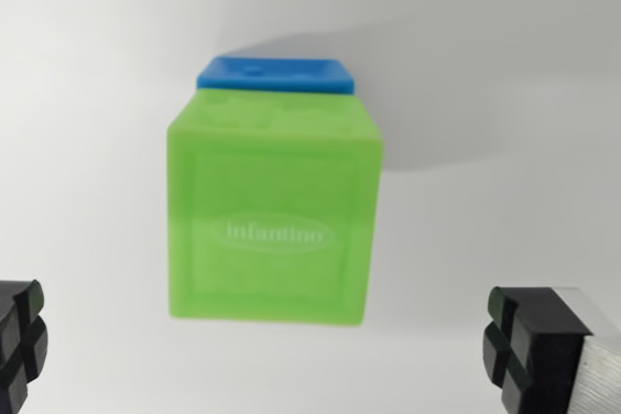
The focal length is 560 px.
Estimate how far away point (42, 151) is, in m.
0.250
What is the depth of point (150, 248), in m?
0.263
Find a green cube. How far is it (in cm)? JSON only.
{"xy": [274, 172], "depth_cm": 14.0}
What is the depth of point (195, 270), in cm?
14.8
